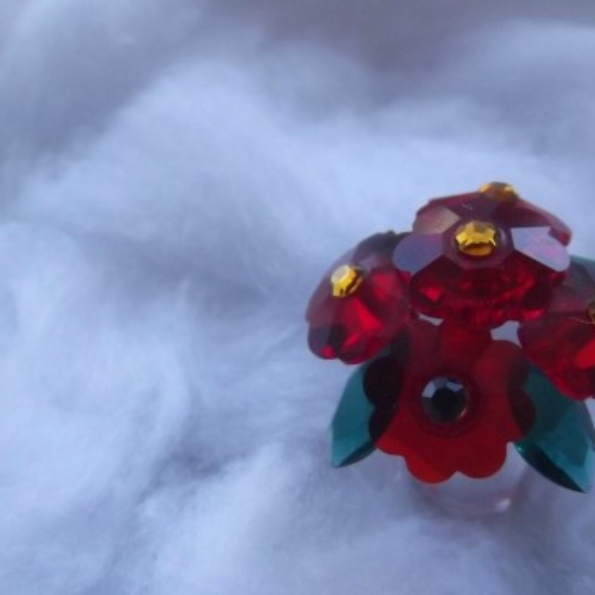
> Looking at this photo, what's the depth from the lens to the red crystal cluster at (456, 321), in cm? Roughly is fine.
11 cm
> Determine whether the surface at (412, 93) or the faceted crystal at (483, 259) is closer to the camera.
the faceted crystal at (483, 259)
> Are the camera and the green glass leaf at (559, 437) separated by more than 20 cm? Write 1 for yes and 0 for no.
0
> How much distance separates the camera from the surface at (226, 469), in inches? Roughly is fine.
5 in
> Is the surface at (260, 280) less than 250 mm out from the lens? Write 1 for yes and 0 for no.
1
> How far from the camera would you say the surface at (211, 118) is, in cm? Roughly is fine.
15 cm
